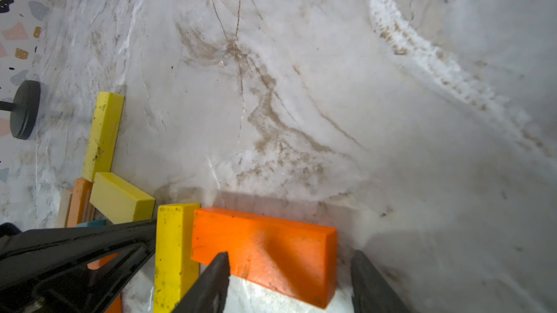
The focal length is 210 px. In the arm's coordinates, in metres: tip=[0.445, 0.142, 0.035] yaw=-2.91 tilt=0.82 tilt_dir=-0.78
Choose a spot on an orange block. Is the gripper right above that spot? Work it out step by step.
Orange block: at (264, 250)
Where the gripper would land: (294, 262)
Gap right in the picture ≈ -0.018 m
Gap up in the picture ≈ 0.002 m
Picture right, in the arm's axes = (cos(yaw), sin(yaw)) = (cos(-2.91), sin(-2.91)) = (-0.973, -0.230)
Picture up, in the arm's axes = (-sin(yaw), cos(yaw)) = (0.230, -0.973)
Move = gap right × picture right + gap up × picture up = -0.018 × (-0.973, -0.230) + 0.002 × (0.230, -0.973) = (0.018, 0.002) m
Target = tip + move = (0.445, 0.142) + (0.018, 0.002) = (0.463, 0.144) m
Distance to move = √(0.018² + 0.002²) = 0.018 m
Lined up (within 0.02 m)? 0.018 < 0.02, so yes
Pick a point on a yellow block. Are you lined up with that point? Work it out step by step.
Yellow block: at (174, 256)
Where the gripper would land: (294, 262)
Gap right in the picture ≈ -0.089 m
Gap up in the picture ≈ -0.010 m, ignoring height (the point only appears above the landing spot because of the viewpoint)
Picture right, in the arm's axes = (cos(yaw), sin(yaw)) = (cos(-2.91), sin(-2.91)) = (-0.973, -0.230)
Picture up, in the arm's axes = (-sin(yaw), cos(yaw)) = (0.230, -0.973)
Move = gap right × picture right + gap up × picture up = -0.089 × (-0.973, -0.230) + (-0.010) × (0.230, -0.973) = (0.084, 0.030) m
Target = tip + move = (0.445, 0.142) + (0.084, 0.030) = (0.529, 0.172) m
Distance to move = √(0.084² + 0.030²) = 0.089 m
Lined up (within 0.02 m)? 0.089 ≥ 0.02, so no
